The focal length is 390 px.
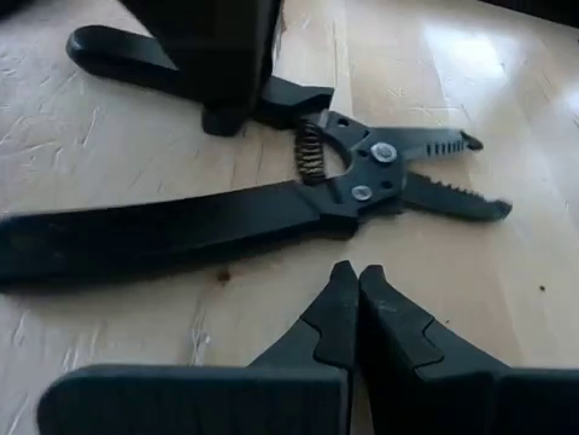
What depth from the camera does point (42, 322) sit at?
0.366 feet

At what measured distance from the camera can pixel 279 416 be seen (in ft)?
0.119

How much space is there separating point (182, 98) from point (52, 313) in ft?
0.319

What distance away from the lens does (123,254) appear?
0.114 m

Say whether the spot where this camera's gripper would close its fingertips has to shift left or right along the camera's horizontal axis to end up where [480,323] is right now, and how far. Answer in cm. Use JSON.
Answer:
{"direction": "right", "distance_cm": 4.3}

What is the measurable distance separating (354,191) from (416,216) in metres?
0.029

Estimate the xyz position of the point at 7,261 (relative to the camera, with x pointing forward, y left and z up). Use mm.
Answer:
(110, 75, -12)

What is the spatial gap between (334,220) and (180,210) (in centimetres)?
5.0

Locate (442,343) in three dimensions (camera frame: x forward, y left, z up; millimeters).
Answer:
(63, -26, -21)

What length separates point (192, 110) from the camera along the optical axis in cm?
16.8

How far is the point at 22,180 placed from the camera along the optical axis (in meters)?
0.138

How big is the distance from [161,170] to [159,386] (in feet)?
0.395

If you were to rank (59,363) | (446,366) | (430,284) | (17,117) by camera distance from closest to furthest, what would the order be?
(446,366) < (59,363) < (430,284) < (17,117)

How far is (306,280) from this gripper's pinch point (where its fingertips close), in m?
0.023

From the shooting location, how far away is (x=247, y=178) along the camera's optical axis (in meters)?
0.150

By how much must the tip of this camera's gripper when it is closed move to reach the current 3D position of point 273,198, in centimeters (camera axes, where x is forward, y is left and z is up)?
(2.5, 2.5, 2.6)

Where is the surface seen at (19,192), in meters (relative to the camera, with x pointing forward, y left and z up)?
(0.135, 0.088, 0.008)

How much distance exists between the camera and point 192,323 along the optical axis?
4.53 inches

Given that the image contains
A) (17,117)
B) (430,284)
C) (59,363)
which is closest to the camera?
(59,363)

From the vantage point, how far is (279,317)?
11.8 centimetres

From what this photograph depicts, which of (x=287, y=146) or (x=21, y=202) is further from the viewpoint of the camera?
(x=287, y=146)

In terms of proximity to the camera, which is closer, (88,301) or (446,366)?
(446,366)

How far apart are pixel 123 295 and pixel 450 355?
0.094 metres

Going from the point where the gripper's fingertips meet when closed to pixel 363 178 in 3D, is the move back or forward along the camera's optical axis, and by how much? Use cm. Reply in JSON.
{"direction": "forward", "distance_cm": 4.1}

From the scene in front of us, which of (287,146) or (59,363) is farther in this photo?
(287,146)

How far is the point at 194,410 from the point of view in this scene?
0.037 meters

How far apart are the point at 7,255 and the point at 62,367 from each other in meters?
0.034
